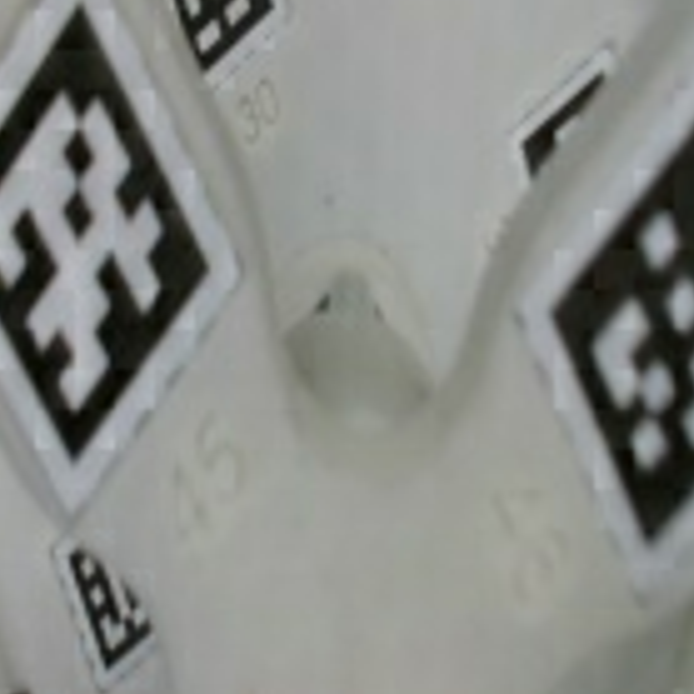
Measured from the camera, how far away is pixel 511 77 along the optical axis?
182 millimetres

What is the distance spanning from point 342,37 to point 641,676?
0.116 m

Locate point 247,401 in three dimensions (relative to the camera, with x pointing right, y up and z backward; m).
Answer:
(-0.010, -0.003, -0.080)

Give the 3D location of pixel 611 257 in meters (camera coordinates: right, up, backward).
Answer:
(0.026, 0.005, -0.080)

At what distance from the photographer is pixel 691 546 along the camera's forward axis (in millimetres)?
84

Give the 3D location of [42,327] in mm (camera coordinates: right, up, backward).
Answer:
(-31, 1, -79)

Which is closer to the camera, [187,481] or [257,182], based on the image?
[187,481]

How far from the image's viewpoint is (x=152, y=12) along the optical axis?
2.95 inches

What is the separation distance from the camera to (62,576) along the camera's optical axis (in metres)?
0.198

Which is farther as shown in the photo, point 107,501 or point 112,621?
point 112,621

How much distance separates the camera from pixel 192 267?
3.07 inches

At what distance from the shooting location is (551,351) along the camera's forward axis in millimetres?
81

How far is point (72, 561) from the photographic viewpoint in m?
0.198

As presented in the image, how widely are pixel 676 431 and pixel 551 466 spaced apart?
0.013m

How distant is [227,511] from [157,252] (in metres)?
0.017

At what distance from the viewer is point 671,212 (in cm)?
7.9

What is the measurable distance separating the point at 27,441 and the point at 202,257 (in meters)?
0.022

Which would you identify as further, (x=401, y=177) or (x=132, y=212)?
(x=401, y=177)

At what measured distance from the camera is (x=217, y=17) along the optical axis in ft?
0.594
